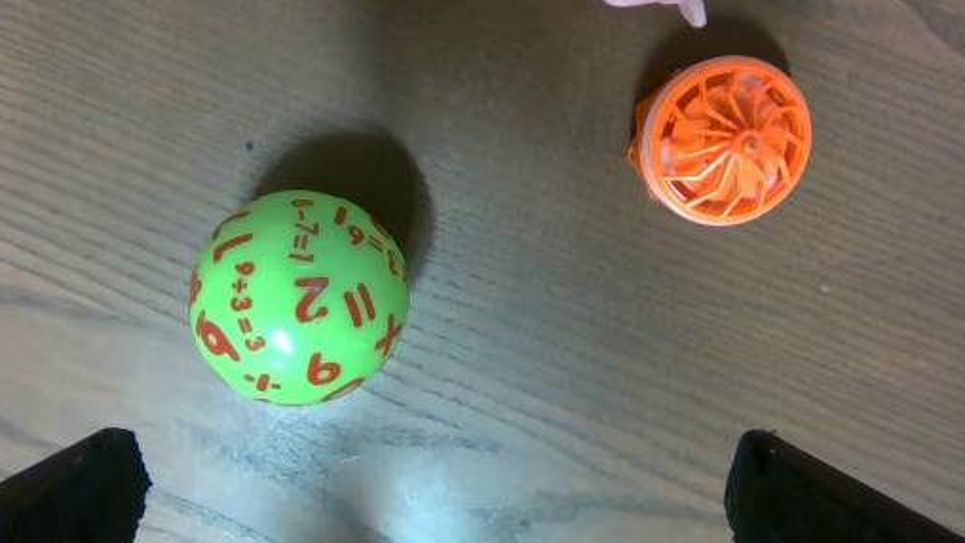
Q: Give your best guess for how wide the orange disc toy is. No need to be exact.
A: 52 millimeters.
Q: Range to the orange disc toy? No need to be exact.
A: 186 millimeters.
